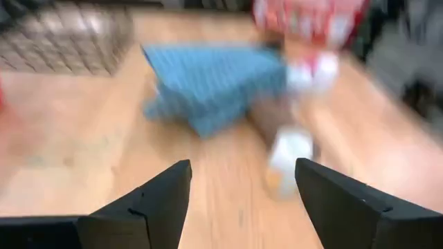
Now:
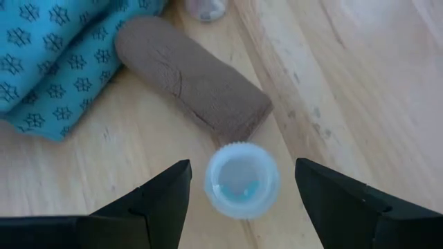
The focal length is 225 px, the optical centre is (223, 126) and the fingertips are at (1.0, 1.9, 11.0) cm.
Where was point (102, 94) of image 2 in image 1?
[228, 129]
